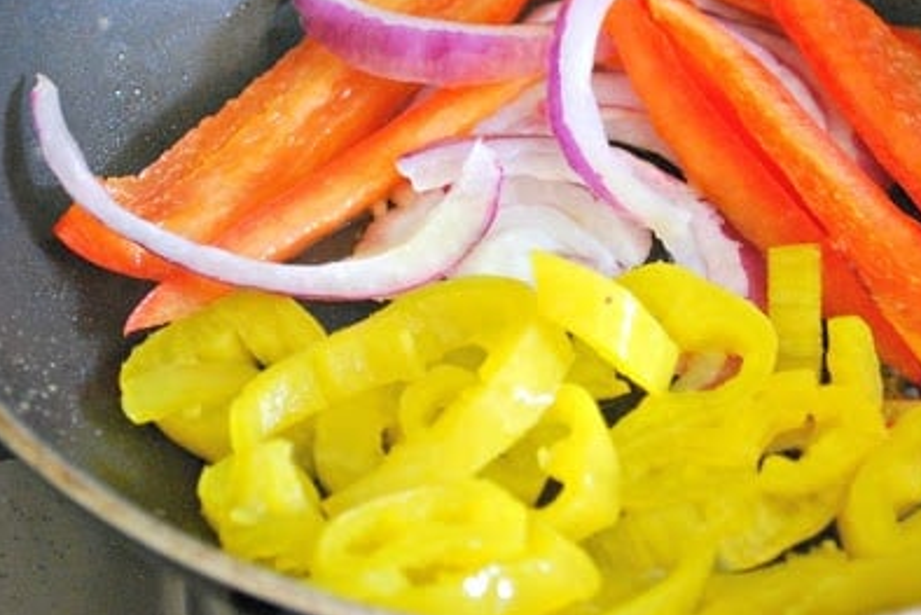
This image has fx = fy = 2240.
### Range to the sliced red bell pepper at pixel 323,92? Give it in cm. Return JSON.
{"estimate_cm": 37.5}

### I'd like the real length of the yellow banana pepper slice at pixel 375,351, please. Give it in cm. Return JSON.
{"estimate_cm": 4.5}

### If you measured straight from the sliced red onion at pixel 286,277 to the sliced red bell pepper at pixel 323,92 with a ruler, what would you get? Give it in cm. Return JSON.
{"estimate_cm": 4.8}

